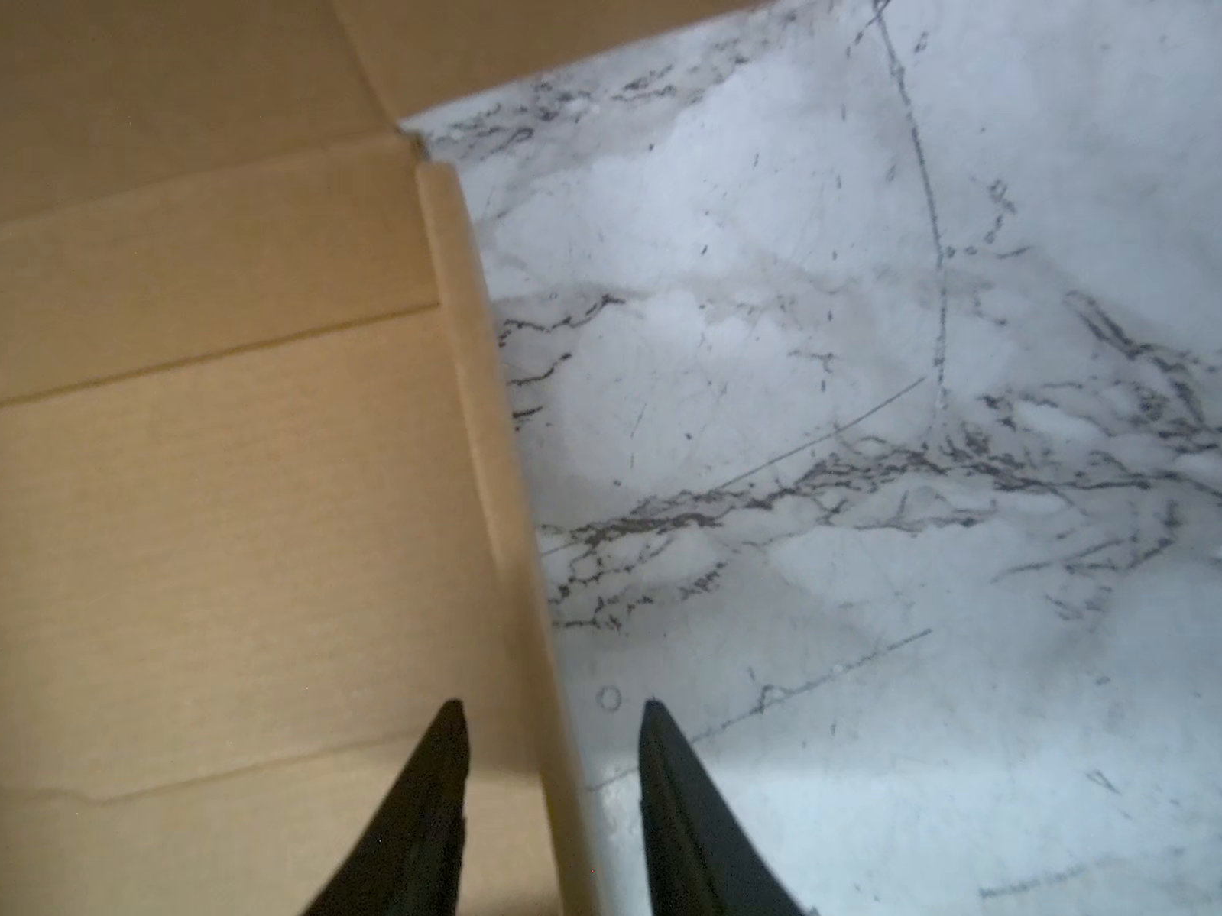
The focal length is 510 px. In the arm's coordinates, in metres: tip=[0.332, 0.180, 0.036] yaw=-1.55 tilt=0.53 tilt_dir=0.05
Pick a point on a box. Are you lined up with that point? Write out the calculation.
Box: pixel (192, 555)
Where the gripper would land: (552, 680)
Offset right in the picture ≈ -0.080 m
Offset up in the picture ≈ 0.027 m
Picture right, in the arm's axes = (cos(yaw), sin(yaw)) = (cos(-1.55), sin(-1.55)) = (0.021, -1.000)
Picture up, in the arm's axes = (-sin(yaw), cos(yaw)) = (1.000, 0.021)
Move = offset right × picture right + offset up × picture up = -0.080 × (0.021, -1.000) + 0.027 × (1.000, 0.021) = (0.025, 0.081) m
New position = tip + move = (0.332, 0.180) + (0.025, 0.081) = (0.357, 0.261) m
Distance to move = √(0.025² + 0.081²) = 0.085 m
Lined up (within 0.02 m)? 0.085 ≥ 0.02, so no
